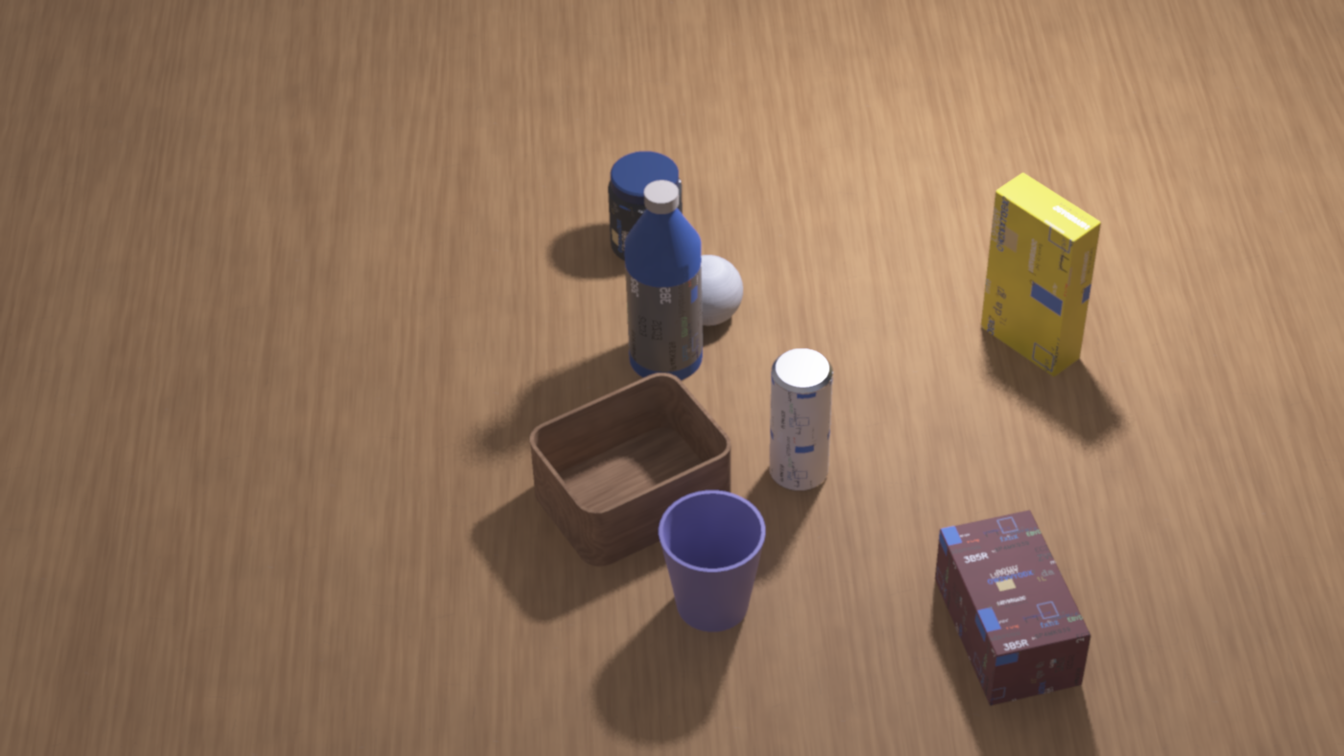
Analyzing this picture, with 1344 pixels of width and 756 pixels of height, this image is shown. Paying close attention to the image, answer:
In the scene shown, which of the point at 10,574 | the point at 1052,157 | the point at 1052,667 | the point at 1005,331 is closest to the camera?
the point at 1052,667

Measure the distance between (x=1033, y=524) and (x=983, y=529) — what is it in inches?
1.67

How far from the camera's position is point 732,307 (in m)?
2.168

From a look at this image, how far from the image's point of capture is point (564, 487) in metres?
1.965

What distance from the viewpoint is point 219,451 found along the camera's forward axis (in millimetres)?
2098

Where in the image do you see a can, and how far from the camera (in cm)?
(800,419), 198.0 cm

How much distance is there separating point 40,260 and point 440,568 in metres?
0.583

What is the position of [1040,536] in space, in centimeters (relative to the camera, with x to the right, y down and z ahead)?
(30.7, 13.3, 192.2)

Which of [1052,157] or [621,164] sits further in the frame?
[1052,157]

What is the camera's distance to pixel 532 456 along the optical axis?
79.18 inches

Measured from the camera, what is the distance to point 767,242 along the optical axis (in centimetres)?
228.0

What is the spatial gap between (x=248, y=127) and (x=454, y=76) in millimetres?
227

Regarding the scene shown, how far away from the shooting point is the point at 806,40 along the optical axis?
250.4 centimetres

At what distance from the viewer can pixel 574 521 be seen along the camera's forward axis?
6.485ft

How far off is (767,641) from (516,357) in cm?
40.8

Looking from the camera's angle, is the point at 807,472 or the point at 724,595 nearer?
the point at 724,595

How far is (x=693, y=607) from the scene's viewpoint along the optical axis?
1.919 metres

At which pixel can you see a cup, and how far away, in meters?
[712,544], 1.959 meters

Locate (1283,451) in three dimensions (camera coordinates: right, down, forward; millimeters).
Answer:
(551, 66, 2075)
